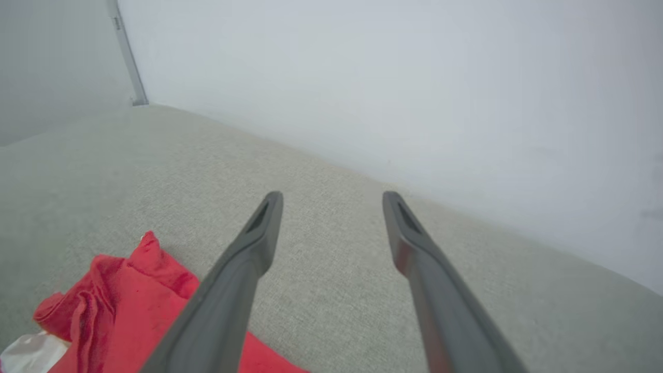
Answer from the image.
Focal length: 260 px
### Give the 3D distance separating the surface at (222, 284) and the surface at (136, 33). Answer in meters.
~1.145 m

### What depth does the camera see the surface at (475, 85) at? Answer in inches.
~17.9 in

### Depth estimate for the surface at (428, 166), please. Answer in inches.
~22.3 in

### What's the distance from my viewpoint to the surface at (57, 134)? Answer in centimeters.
~46.9 cm

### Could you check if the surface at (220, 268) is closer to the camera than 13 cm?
yes

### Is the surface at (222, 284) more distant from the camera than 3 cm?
yes

